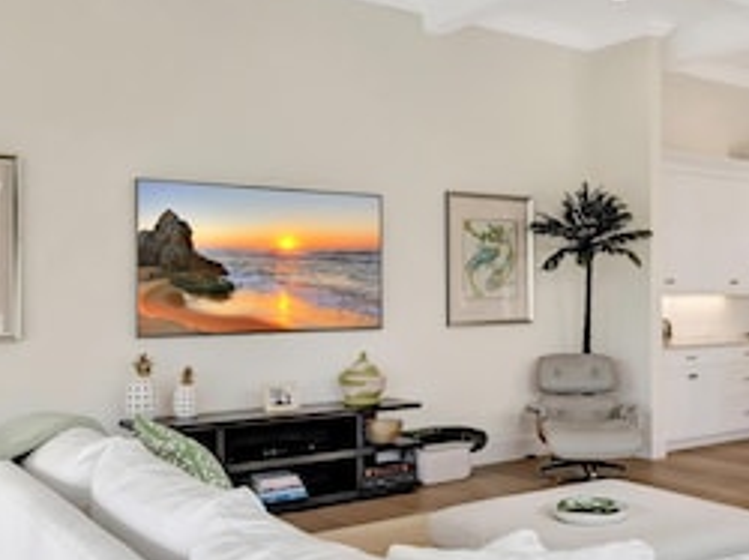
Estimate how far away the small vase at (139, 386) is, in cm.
484.4
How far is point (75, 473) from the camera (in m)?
2.521
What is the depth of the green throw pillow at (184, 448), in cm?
299.4
